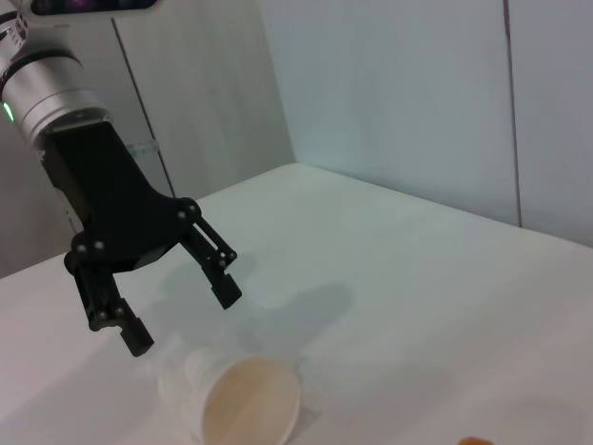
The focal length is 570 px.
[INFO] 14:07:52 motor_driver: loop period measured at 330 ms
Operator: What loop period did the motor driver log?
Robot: The logged loop period was 330 ms.
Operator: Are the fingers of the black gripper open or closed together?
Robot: The fingers are open, with a gap between them.
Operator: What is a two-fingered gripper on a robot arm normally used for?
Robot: It is used for grasping, lifting and moving objects.
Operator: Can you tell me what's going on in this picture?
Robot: A black robotic gripper with two fingers hovers above a pale, cup-like object on a white surface, with light grey panels behind it.
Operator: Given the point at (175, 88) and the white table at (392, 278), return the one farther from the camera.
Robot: Looking at the point at (175, 88) and the white table at (392, 278), the one further back is the point at (175, 88).
